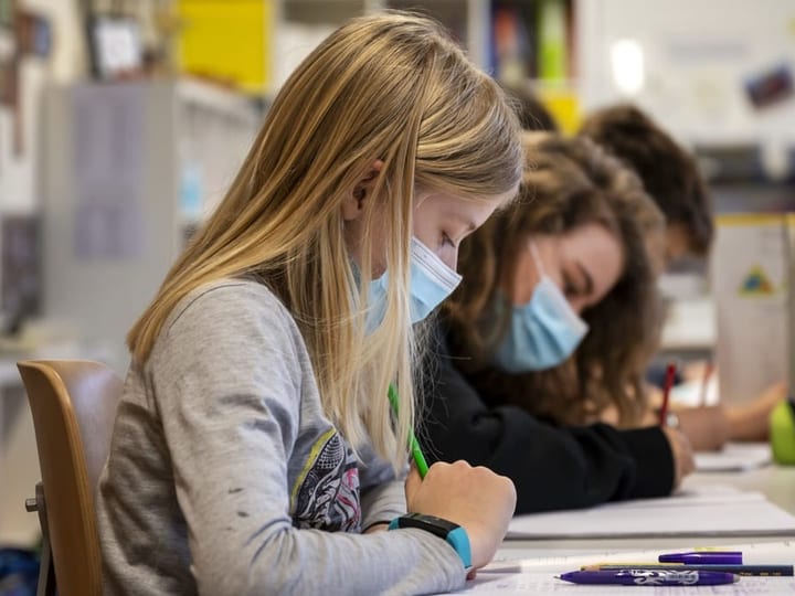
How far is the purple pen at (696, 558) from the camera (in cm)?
100.4
